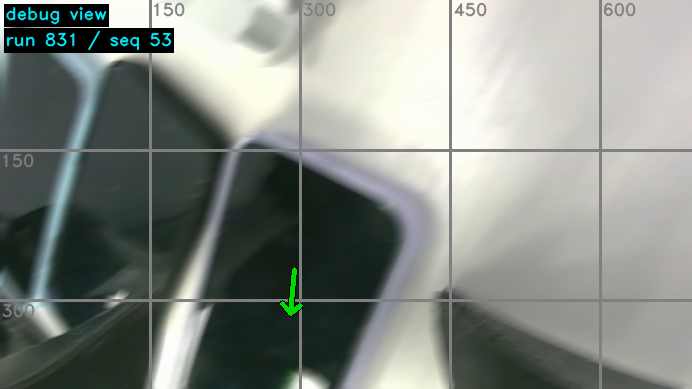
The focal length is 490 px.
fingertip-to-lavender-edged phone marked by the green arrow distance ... 1.1 inches.
